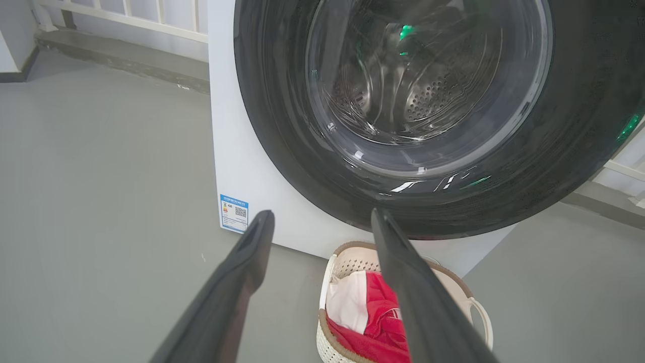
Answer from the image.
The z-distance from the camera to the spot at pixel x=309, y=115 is 0.43 m.
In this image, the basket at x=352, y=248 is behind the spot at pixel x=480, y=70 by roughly 0.19 m.
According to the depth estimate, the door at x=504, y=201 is 0.39 m from the camera.
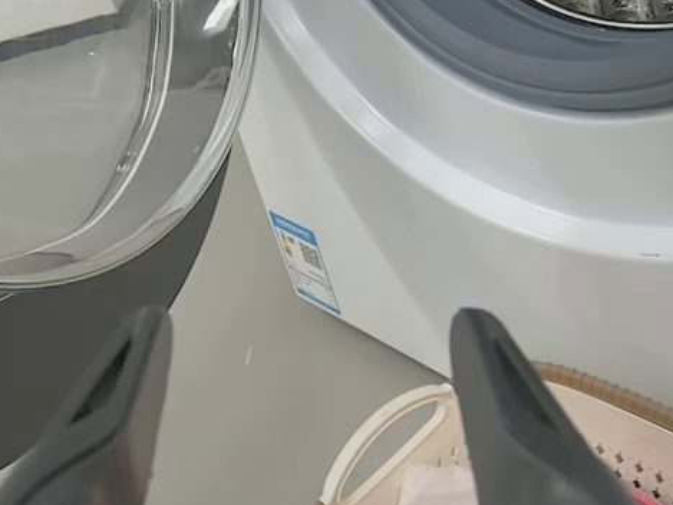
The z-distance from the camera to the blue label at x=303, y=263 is 0.74 m.
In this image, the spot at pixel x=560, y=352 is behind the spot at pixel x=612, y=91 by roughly 0.13 m.
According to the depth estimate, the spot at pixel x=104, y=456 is 0.08 m from the camera.
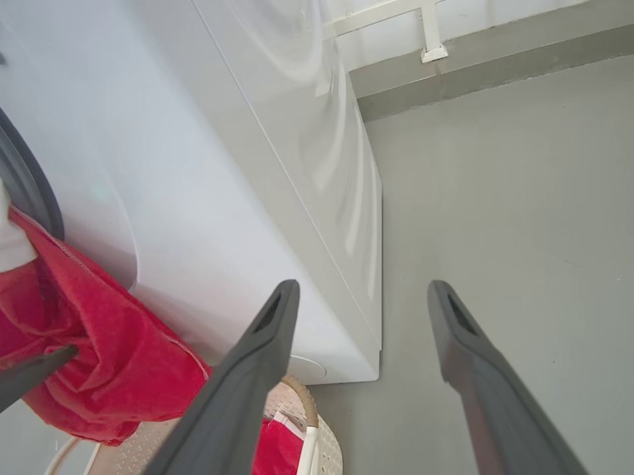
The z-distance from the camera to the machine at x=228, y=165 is 0.20 m.
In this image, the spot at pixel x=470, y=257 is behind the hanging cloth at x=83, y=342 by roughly 0.24 m.
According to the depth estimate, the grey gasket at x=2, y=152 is 0.24 m from the camera.
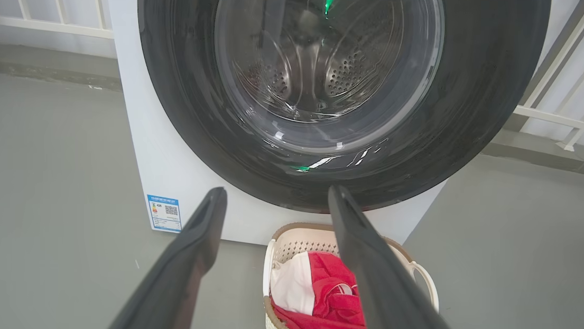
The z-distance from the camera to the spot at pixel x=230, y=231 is 0.66 m.
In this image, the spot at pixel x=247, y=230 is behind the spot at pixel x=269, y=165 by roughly 0.15 m.
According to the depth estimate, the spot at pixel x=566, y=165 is 1.40 m from the camera.
